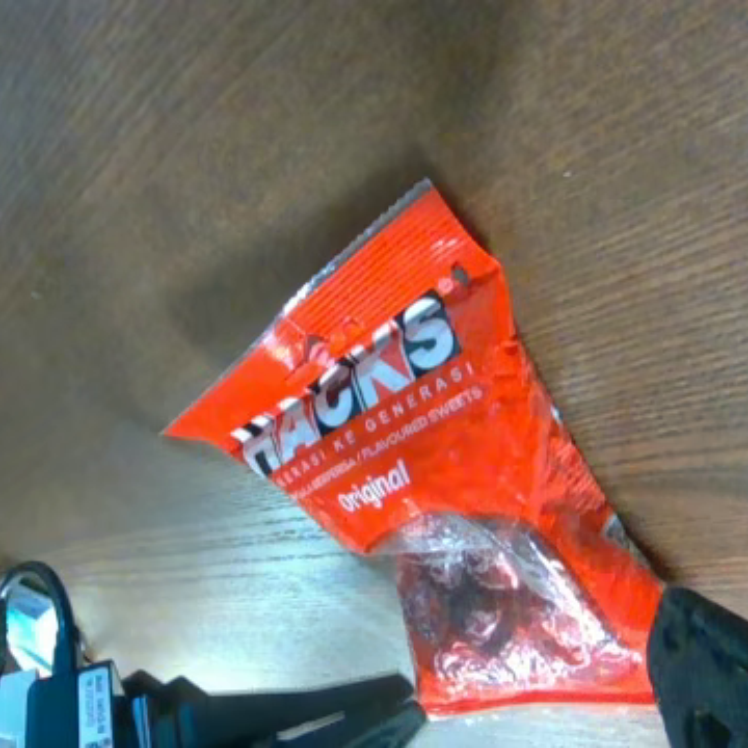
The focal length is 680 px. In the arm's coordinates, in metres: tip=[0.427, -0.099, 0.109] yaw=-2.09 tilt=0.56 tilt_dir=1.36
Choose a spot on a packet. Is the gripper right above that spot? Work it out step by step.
Packet: at (379, 406)
Spot straight below the gripper: (553, 297)
Offset right in the image ≈ -0.040 m
Offset up in the image ≈ -0.039 m
Image right, in the arm's axes = (cos(yaw), sin(yaw)) = (cos(-2.09), sin(-2.09)) = (-0.496, -0.868)
Image up, in the arm's axes = (-sin(yaw), cos(yaw)) = (0.868, -0.496)
Move = offset right × image right + offset up × image up = -0.040 × (-0.496, -0.868) + (-0.039) × (0.868, -0.496) = (-0.014, 0.054) m
Goal = tip + move = (0.427, -0.099) + (-0.014, 0.054) = (0.413, -0.045) m
Distance to move = √((-0.014)² + 0.054²) = 0.056 m
Lined up (within 0.02 m)? 0.056 ≥ 0.02, so no
